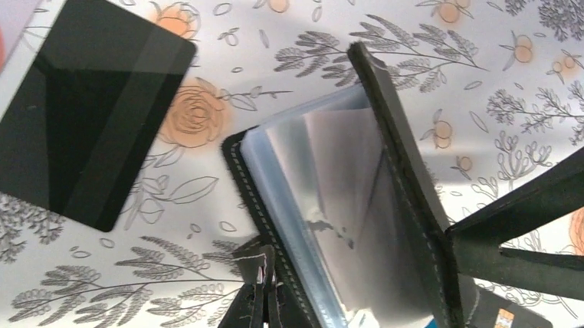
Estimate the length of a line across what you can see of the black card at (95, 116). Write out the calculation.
Real size ≈ 5.3 cm
Edges: (22, 82), (151, 142)
Size in the image = √((151 − 22)² + (142 − 82)²) = 142 px
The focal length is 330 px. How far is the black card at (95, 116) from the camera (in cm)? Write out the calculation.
Distance from the camera = focal length × real size ÷ size in the image = 330 × 5.3 ÷ 142 = 12.3 cm
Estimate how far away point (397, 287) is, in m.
0.128
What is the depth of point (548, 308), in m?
0.166
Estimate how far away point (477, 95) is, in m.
0.166
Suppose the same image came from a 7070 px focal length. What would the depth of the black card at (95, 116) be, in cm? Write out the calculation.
Distance from the camera = focal length × real size ÷ size in the image = 7070 × 5.3 ÷ 142 = 263.9 cm
